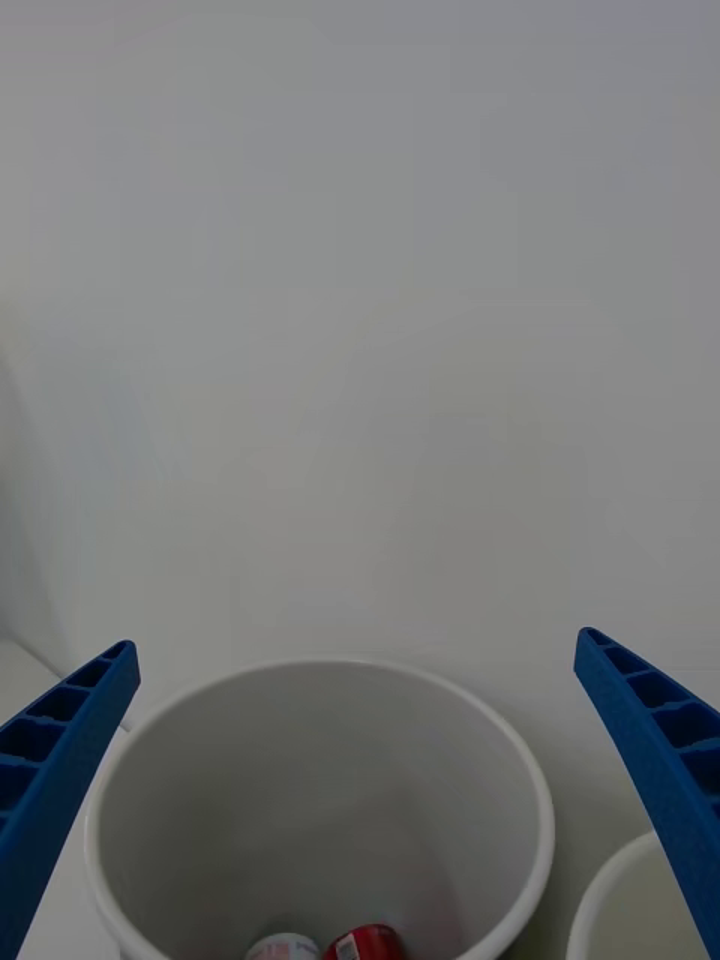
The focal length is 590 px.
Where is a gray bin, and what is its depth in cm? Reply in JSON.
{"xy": [180, 780], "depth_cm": 31.0}
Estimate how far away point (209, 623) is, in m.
0.511
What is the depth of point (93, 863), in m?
0.217
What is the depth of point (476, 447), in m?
0.320
